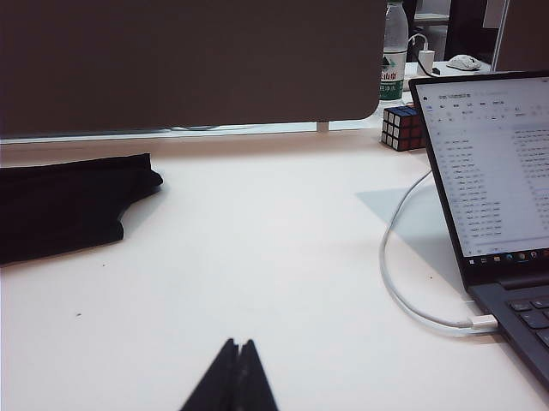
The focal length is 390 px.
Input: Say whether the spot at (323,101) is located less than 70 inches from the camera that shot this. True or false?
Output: true
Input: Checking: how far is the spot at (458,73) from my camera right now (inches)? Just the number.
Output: 48
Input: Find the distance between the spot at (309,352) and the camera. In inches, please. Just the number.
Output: 12
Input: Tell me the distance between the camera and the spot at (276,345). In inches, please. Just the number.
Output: 12
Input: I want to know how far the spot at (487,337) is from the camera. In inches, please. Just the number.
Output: 12
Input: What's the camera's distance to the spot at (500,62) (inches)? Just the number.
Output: 28
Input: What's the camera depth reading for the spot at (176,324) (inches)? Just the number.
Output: 13
